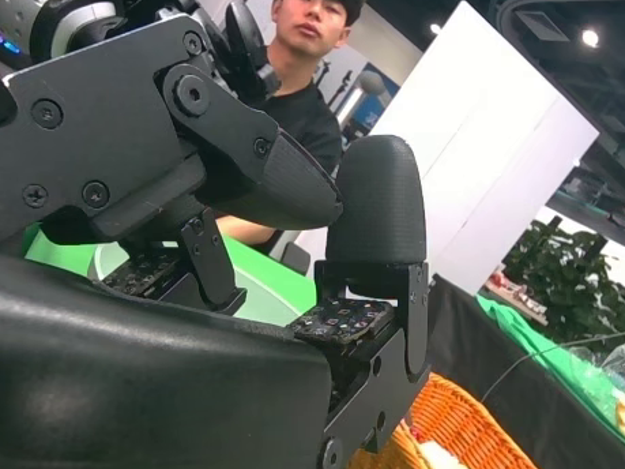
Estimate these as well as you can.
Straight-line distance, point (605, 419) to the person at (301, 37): 0.89 m.
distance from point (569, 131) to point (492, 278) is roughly 0.94 m
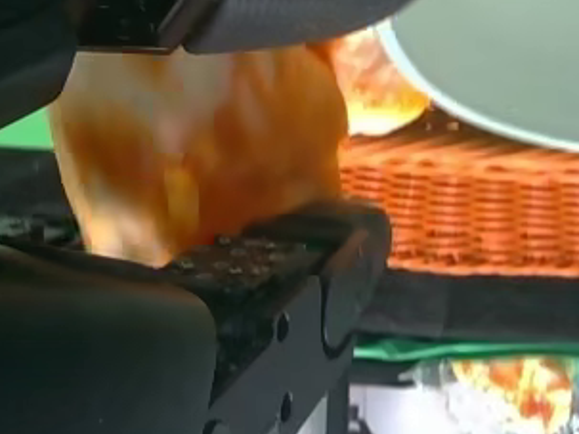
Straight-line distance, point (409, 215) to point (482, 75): 0.24 m.
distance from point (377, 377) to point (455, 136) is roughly 0.93 m
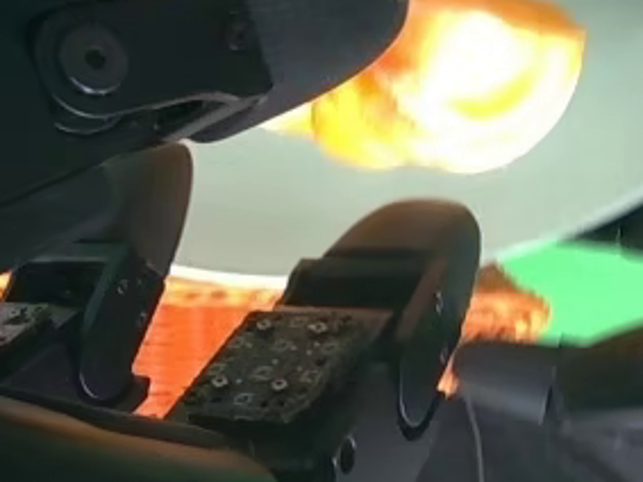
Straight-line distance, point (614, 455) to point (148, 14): 1.13 m.
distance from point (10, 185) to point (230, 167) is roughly 0.22 m
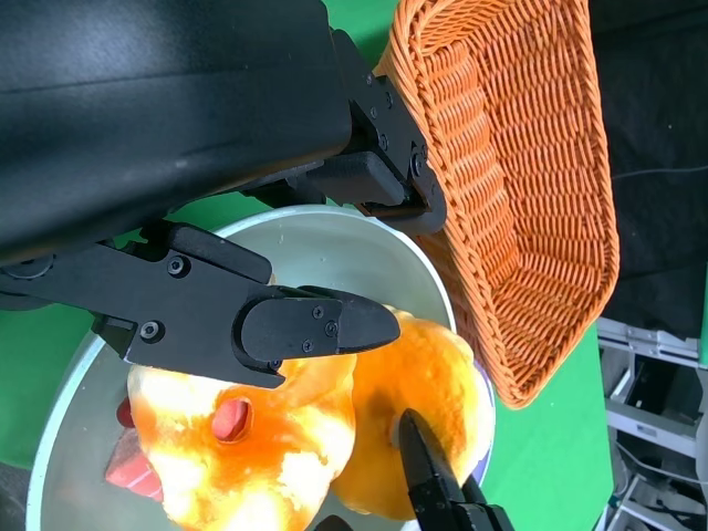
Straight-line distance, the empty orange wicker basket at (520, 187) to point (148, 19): 0.39 m.
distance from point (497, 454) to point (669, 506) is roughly 3.23 m
